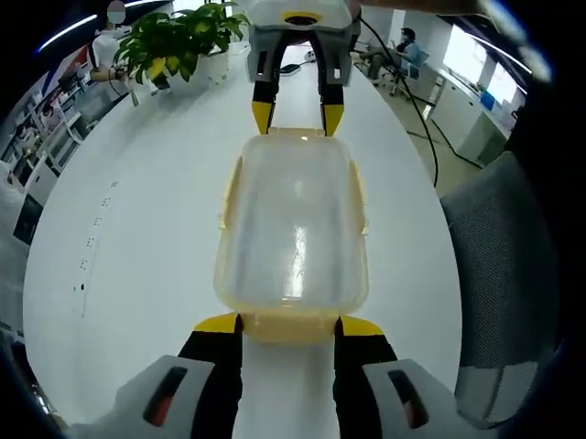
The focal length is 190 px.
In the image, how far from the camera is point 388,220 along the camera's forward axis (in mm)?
233

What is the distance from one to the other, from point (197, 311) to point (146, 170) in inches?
10.56

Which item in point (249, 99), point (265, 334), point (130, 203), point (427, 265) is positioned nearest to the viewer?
point (265, 334)

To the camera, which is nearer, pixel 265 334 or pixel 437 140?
pixel 265 334

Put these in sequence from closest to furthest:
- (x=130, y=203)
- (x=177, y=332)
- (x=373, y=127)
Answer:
(x=177, y=332)
(x=130, y=203)
(x=373, y=127)

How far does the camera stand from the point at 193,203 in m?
0.238

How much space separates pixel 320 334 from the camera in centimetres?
10.6

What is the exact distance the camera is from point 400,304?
0.183 meters

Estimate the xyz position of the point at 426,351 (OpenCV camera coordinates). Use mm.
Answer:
(163, 150, 152)

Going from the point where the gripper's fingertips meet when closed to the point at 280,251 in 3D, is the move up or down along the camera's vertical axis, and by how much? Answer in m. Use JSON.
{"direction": "up", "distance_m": 0.026}

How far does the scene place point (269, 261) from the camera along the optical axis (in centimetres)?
18.2

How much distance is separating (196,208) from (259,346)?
7.25 inches

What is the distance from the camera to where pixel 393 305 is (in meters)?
0.183

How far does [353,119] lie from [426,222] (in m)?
0.252

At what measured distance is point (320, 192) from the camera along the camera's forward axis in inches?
8.25

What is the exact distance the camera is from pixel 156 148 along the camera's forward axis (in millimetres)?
299

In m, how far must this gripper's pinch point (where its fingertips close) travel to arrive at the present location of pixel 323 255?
0.074

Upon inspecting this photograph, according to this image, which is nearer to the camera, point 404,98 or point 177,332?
point 177,332

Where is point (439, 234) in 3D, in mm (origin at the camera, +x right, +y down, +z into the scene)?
(222, 12, 226)

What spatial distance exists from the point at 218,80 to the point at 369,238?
55.3 cm

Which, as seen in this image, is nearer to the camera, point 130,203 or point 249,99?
point 130,203

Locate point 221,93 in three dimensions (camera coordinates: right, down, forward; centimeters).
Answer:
(-18.4, -35.1, 40.2)

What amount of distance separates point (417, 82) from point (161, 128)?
4196mm

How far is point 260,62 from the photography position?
0.131m

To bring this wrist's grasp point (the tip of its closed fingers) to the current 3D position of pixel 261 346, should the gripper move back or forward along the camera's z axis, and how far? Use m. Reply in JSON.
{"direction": "forward", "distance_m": 0.039}

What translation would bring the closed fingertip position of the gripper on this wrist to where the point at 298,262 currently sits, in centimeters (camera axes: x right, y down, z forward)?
(1.0, -1.6, 5.8)

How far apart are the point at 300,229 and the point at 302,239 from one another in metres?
0.011
